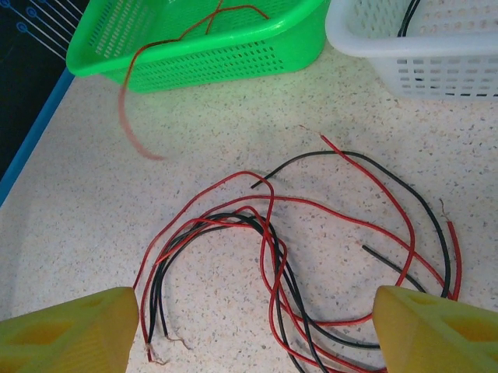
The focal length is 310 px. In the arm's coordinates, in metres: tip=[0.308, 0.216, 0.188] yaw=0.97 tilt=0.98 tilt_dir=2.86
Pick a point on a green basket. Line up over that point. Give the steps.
Green basket: pixel (227, 46)
Going straight down, the gripper lands at: (349, 322)
Error right in the picture ≈ -0.069 m
Error up in the picture ≈ 0.252 m
Picture right, in the arm's axes = (cos(yaw), sin(yaw)) = (cos(0.97), sin(0.97)) = (0.565, 0.825)
Picture up, in the arm's axes = (-sin(yaw), cos(yaw)) = (-0.825, 0.565)
Move = error right * picture right + error up * picture up = -0.069 * (0.565, 0.825) + 0.252 * (-0.825, 0.565) = (-0.247, 0.085) m
Target = tip + move = (0.308, 0.216) + (-0.247, 0.085) = (0.061, 0.301) m
Length of the move = sqrt((-0.247)^2 + 0.085^2) = 0.261 m
Already lined up (within 0.02 m)? 0.261 >= 0.02, so no
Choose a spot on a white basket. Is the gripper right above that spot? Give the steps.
White basket: pixel (457, 23)
Going straight down, the gripper lands at: (349, 322)
Error right in the picture ≈ 0.135 m
Error up in the picture ≈ 0.250 m
Picture right, in the arm's axes = (cos(yaw), sin(yaw)) = (cos(0.97), sin(0.97)) = (0.565, 0.825)
Picture up, in the arm's axes = (-sin(yaw), cos(yaw)) = (-0.825, 0.565)
Move = error right * picture right + error up * picture up = 0.135 * (0.565, 0.825) + 0.250 * (-0.825, 0.565) = (-0.130, 0.253) m
Target = tip + move = (0.308, 0.216) + (-0.130, 0.253) = (0.178, 0.469) m
Length of the move = sqrt((-0.130)^2 + 0.253^2) = 0.284 m
Lined up (within 0.02 m)? 0.284 >= 0.02, so no
